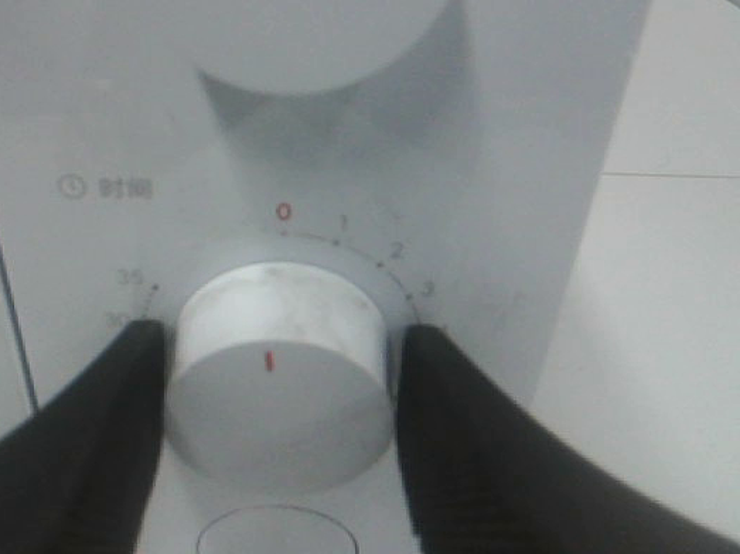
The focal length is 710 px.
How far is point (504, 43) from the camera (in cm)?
9.2
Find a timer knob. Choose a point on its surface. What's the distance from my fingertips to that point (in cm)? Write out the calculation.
Where the fingertips would meet: at (289, 373), depth ≈ 12.0 cm
Timer knob: at (280, 385), depth ≈ 10.4 cm
Ahead = object depth − fingertip depth = 10.4 − 12.0 = -1.6 cm
Right of the fingertips ≈ -0.1 cm
Down from the fingertips ≈ -0.3 cm
Distance = √(ahead² + right² + down²) = √((-1.6)² + (-0.1)² + (-0.3)²) = 1.6 cm
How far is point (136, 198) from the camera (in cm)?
10.5
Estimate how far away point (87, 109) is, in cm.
9.7
